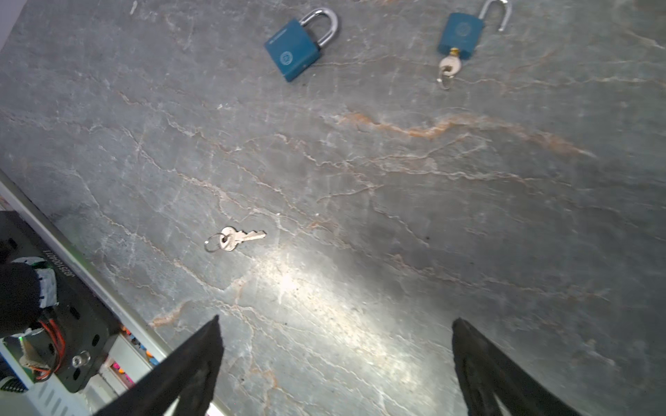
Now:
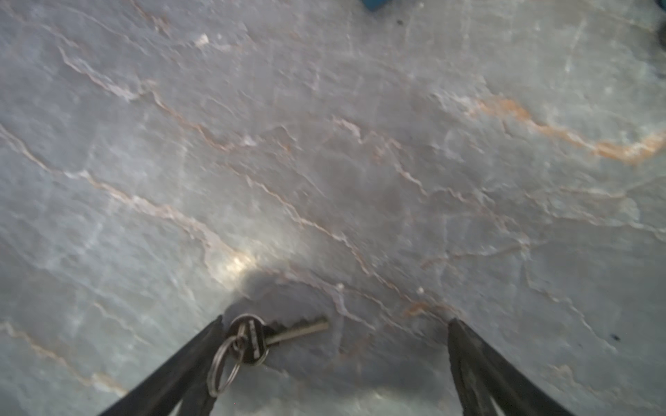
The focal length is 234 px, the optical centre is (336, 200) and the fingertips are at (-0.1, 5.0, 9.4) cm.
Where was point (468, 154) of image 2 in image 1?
[338, 143]
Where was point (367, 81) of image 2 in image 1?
[289, 114]
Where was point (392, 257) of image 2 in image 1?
[302, 198]
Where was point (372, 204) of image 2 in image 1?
[292, 172]
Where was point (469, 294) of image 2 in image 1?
[342, 215]
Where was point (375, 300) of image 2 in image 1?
[295, 220]
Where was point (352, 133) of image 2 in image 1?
[283, 139]
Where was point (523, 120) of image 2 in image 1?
[367, 122]
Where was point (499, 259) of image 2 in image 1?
[357, 196]
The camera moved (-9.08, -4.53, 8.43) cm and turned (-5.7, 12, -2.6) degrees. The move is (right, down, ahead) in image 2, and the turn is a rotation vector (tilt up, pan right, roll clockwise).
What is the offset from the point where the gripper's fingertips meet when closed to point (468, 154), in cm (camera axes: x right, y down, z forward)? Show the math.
In image 1: (338, 143)
Lens distortion: small
Corrected for the turn = (338, 143) rotated by (5.7, -12, 2.6) degrees = (291, 115)
Parallax in x = 291 - 468 = -177 px
Pixels from centre = 291 - 336 = -45 px
Depth = (focal length * move right - pixels from centre * move ahead) / parallax = (234 * (-9.08) - (-45) * 8.43) / (-177) = (-2124.72 - (-379.35)) / (-177) = -1745.37 / (-177) = 9.9 cm
Right of the camera = (x - centre x) * depth / focal length = (468 - 336) * 9.9 / 234 = 5.6 cm
Down from the camera = (y - centre y) * depth / focal length = (154 - 200) * 9.9 / 234 = -1.9 cm
Offset = (right, down, depth) - fingertips = (5.6, -1.9, 9.9) - (-0.1, 5.0, 9.4) = (5.7, -6.9, 0.5) cm
Is that point where the fingertips would close? no
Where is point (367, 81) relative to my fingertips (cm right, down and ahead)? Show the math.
In image 1: (289, 114)
Lens distortion: small
Corrected for the turn = (289, 114) rotated by (5.7, -12, 2.6) degrees = (237, 76)
Parallax in x = 237 - 367 = -130 px
Pixels from centre = 237 - 336 = -99 px
Depth = (focal length * move right - pixels from centre * move ahead) / parallax = (234 * (-9.08) - (-99) * 8.43) / (-130) = (-2124.72 - (-834.57)) / (-130) = -1290.15 / (-130) = 9.9 cm
Right of the camera ~ 1.3 cm
Down from the camera ~ -4.7 cm
Offset = (right, down, depth) - fingertips = (1.3, -4.7, 9.9) - (-0.1, 5.0, 9.4) = (1.4, -9.7, 0.5) cm
Is that point where the fingertips would close? no
